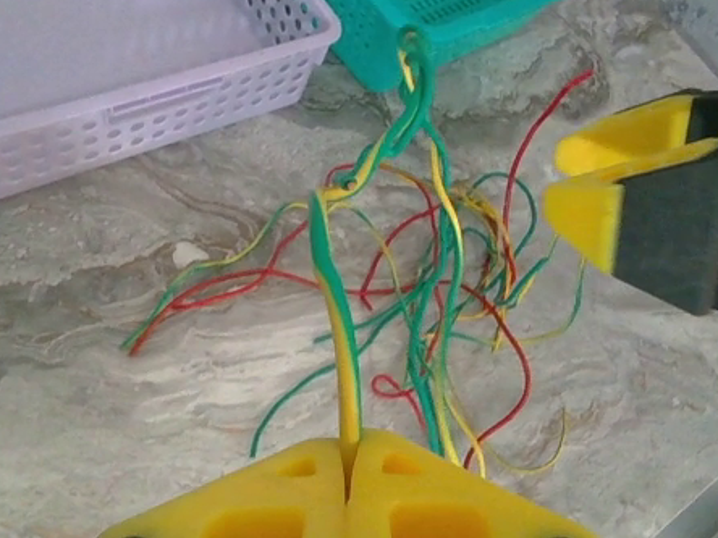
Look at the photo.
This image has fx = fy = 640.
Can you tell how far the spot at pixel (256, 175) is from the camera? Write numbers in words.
Forty-four centimetres
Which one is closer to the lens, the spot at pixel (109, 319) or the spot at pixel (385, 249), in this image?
The spot at pixel (109, 319)
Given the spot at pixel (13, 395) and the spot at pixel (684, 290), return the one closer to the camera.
The spot at pixel (684, 290)
